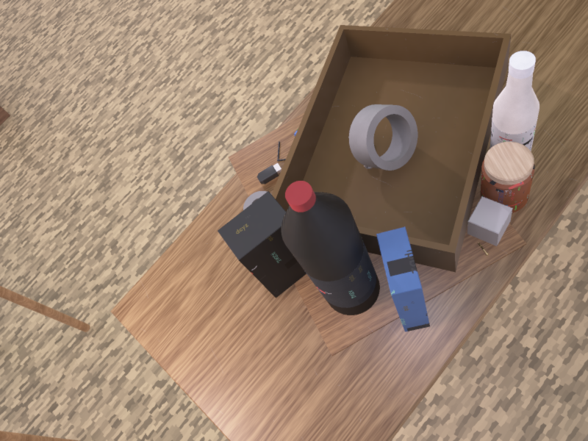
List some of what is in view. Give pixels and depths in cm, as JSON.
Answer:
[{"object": "bottle", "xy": [329, 248], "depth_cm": 60.0}, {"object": "box", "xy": [403, 278], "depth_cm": 62.9}]

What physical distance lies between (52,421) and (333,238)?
4.985ft

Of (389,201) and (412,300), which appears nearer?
(412,300)

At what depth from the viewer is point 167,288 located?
92.4 cm

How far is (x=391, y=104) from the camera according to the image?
95.7 cm

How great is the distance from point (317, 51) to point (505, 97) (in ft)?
4.886

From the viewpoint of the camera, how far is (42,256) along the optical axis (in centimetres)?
202.4

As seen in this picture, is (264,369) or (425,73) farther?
(425,73)

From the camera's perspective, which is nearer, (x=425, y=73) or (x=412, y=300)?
(x=412, y=300)

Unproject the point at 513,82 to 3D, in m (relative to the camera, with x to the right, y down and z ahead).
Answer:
(0.281, -0.177, 0.674)

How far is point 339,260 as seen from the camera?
2.054 feet

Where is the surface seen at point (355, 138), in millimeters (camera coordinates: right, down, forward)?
(98, -131, 843)

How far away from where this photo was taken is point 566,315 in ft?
4.645

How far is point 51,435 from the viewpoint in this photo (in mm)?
1684

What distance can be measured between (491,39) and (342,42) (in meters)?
0.262

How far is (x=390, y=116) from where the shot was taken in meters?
0.871

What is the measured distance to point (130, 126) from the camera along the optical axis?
2206 mm

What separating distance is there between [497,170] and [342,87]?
1.253 feet
